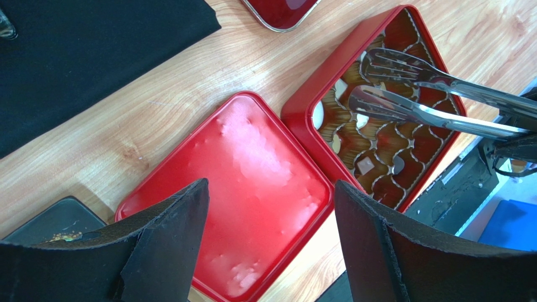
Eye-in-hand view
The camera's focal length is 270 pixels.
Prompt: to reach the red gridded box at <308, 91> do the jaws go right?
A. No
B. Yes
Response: B

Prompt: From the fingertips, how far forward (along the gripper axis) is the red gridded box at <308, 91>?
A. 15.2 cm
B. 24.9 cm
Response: A

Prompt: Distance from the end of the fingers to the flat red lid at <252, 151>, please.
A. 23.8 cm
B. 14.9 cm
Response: B

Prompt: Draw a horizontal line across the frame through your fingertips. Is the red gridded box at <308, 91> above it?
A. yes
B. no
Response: A

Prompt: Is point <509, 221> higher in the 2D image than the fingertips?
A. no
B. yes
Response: A

